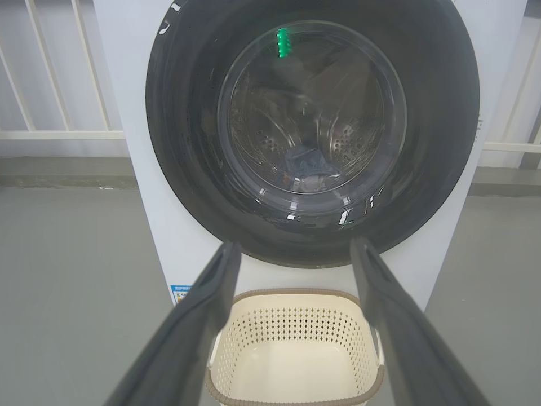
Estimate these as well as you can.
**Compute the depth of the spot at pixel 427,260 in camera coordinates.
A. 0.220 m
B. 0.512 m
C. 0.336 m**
B

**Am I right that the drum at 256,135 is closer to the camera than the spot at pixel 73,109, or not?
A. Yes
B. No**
A

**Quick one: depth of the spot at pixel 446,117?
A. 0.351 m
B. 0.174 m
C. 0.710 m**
A

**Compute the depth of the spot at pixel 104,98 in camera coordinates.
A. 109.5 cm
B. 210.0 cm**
A

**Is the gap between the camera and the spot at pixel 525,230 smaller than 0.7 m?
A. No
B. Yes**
A

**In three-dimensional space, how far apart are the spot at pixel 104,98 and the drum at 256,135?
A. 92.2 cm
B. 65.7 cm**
A

